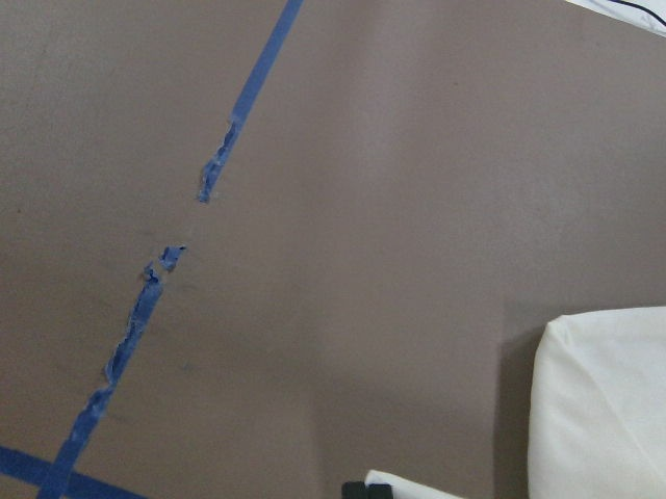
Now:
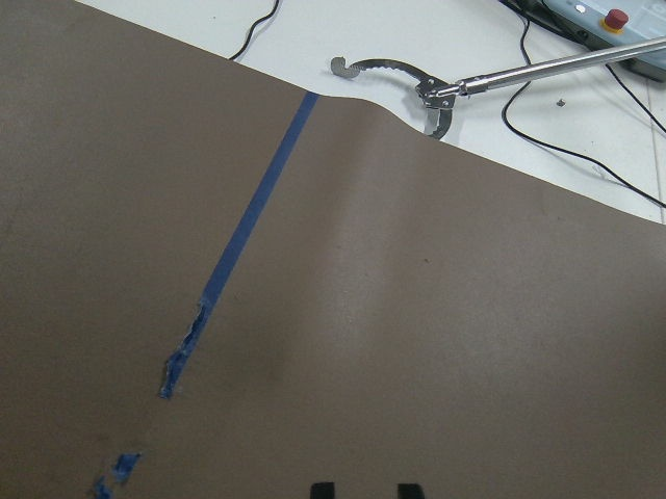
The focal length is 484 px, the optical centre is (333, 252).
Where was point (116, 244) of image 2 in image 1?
[144, 67]
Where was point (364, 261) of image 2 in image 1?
[392, 83]
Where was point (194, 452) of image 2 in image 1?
[233, 247]
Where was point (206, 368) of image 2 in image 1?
[240, 177]
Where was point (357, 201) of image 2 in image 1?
[383, 26]
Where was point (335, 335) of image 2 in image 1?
[364, 150]
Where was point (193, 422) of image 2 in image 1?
[230, 222]
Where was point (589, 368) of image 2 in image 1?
[622, 184]
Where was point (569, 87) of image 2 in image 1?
out of view
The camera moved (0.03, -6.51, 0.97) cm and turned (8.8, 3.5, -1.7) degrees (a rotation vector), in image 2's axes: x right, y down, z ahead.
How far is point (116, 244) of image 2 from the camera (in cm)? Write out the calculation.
Match in image 1: (144, 67)
Lens distortion: small
With the camera's turn undone = (144, 67) rotated by (-8.8, -3.5, 1.7) degrees = (123, 139)
Parallax in y = 139 - 244 = -105 px
Pixels from centre = 139 - 252 = -113 px
Depth = (focal length × move down - pixels from centre × move ahead) / parallax = (484 × (-6.51) - (-113) × 0.97) / (-105) = (-3150.84 - (-109.61)) / (-105) = -3041.23 / (-105) = 29.0 cm
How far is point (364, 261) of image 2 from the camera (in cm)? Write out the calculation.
Match in image 1: (392, 83)
Lens distortion: small
With the camera's turn undone = (392, 83) rotated by (-8.8, -3.5, 1.7) degrees = (364, 165)
Parallax in y = 165 - 261 = -96 px
Pixels from centre = 165 - 252 = -87 px
Depth = (focal length × move down - pixels from centre × move ahead) / parallax = (484 × (-6.51) - (-87) × 0.97) / (-96) = (-3150.84 - (-84.39)) / (-96) = -3066.45 / (-96) = 31.9 cm
